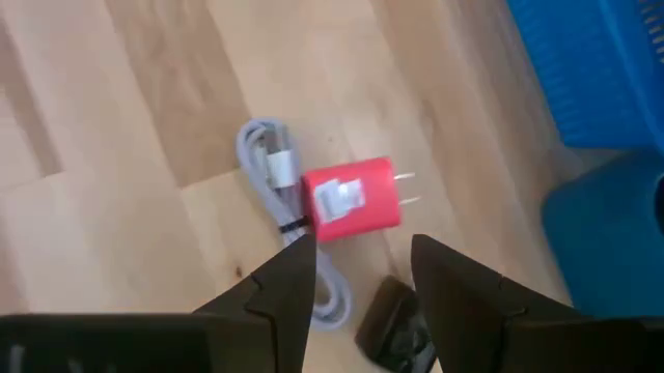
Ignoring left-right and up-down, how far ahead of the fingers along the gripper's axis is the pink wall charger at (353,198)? 4.1 cm
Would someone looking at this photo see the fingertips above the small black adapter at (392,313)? Yes
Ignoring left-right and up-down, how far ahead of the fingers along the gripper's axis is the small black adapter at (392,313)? 3.7 cm
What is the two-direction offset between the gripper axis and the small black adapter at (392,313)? Right: 1.8 cm, then down: 5.9 cm
